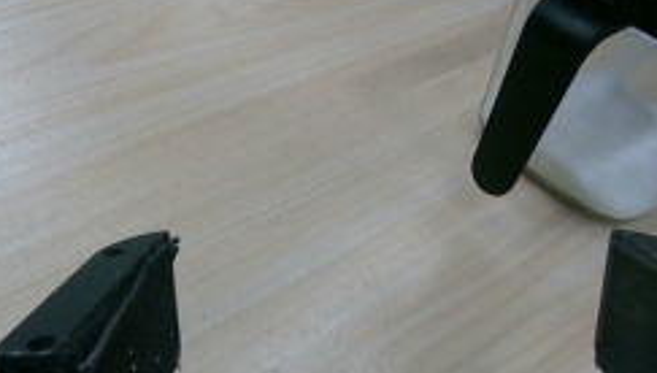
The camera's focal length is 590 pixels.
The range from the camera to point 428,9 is 0.296m.
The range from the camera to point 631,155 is 0.183m.
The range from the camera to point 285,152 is 0.214m.
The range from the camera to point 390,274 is 0.180m.
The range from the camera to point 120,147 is 0.209m.
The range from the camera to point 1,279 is 0.167m.
